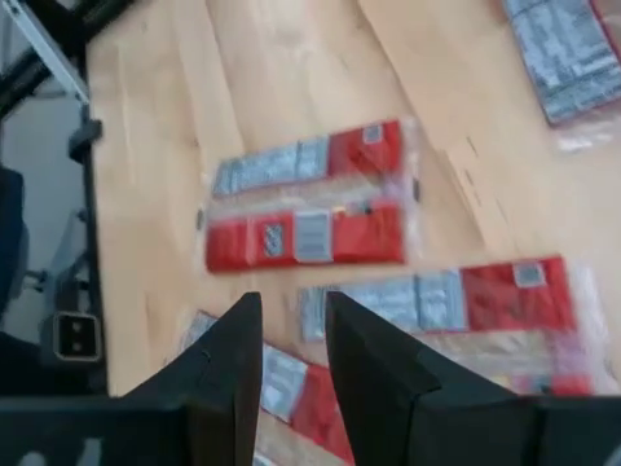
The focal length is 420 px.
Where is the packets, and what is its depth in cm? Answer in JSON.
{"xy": [308, 212], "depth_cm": 30.4}
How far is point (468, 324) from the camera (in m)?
0.236
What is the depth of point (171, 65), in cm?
47.1
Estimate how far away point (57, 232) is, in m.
1.685
